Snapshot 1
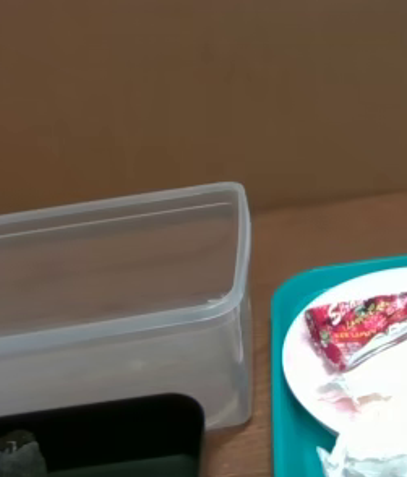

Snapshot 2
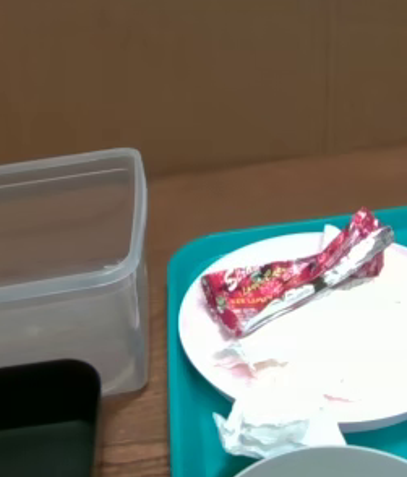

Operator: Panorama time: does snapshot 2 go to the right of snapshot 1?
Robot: Yes
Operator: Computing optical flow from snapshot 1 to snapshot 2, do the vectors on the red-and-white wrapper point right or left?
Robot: Left
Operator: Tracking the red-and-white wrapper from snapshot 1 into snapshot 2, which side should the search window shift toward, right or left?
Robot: Left
